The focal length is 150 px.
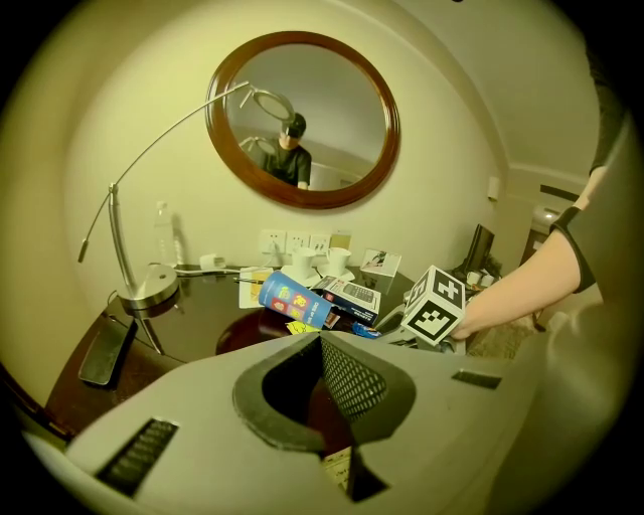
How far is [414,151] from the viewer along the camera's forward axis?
645 mm

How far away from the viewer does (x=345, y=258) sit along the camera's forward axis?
54.9cm

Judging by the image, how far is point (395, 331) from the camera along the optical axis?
0.760 ft

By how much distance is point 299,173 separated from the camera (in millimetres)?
500

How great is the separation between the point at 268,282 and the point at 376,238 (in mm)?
595

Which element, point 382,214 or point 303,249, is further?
point 382,214

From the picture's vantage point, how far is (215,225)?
0.47 metres

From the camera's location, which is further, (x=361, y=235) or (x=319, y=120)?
(x=361, y=235)

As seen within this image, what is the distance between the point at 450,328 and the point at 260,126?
0.68m

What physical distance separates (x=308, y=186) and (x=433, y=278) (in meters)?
0.48

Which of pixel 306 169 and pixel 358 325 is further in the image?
pixel 306 169

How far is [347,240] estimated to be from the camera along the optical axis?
68.2cm

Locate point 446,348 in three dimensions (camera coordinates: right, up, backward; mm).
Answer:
(214, -160, -186)

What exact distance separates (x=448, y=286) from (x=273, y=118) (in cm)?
64.6

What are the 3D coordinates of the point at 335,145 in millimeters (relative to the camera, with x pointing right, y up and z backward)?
(64, 413, -509)

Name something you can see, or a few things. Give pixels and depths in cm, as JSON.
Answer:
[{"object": "blue paper cup", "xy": [293, 299], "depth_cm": 31.3}]

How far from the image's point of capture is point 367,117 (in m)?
0.51

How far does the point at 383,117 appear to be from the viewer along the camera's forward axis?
0.53 m
